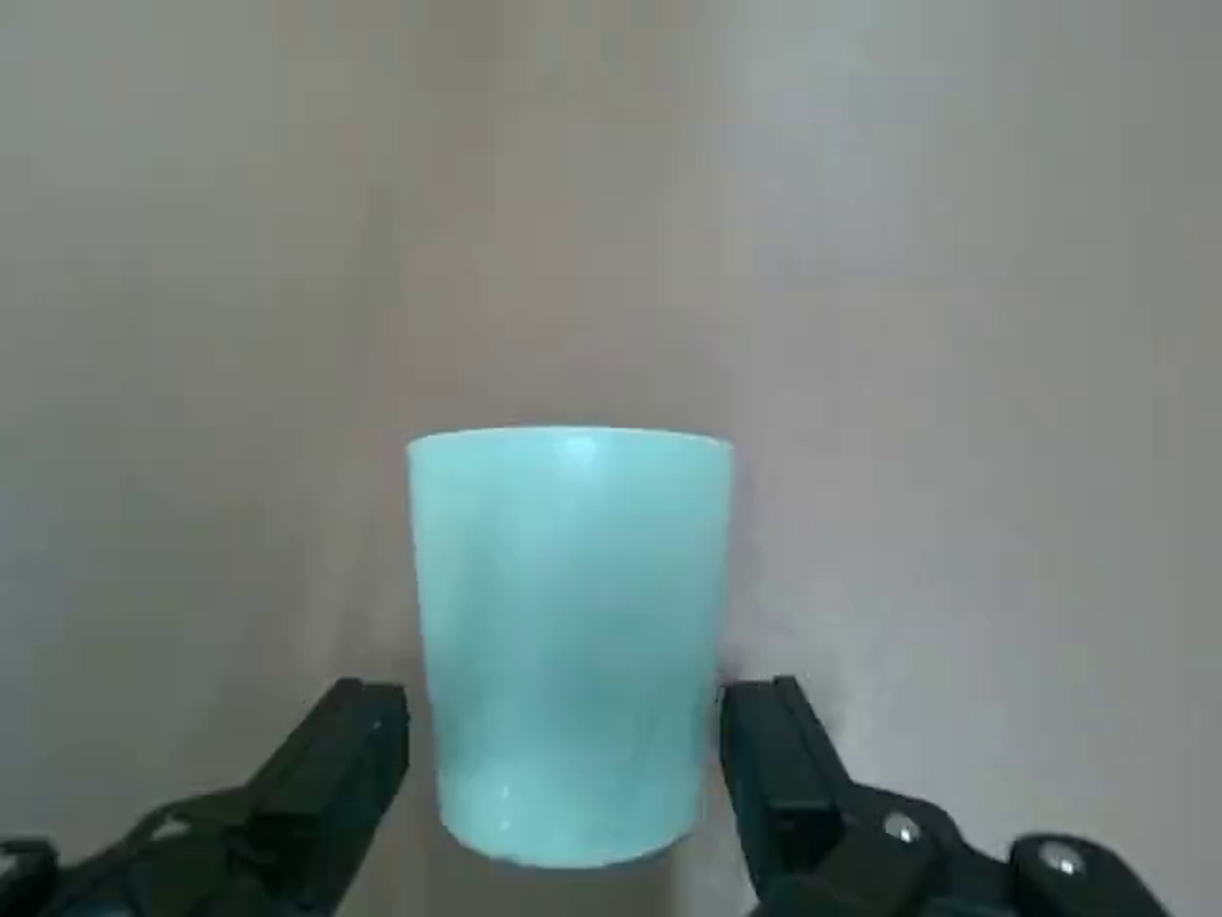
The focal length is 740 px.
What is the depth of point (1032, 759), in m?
0.181
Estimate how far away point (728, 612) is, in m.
0.194
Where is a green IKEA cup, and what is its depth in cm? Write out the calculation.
Location: (569, 543)
Edges: (569, 428), (569, 866)
Size in the image = 866 - 428 = 438 px
Real size ≈ 8.2 cm
Depth = focal length * real size / size in the image = 740 * 8.2 / 438 = 13.9 cm
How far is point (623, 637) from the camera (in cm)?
13.9
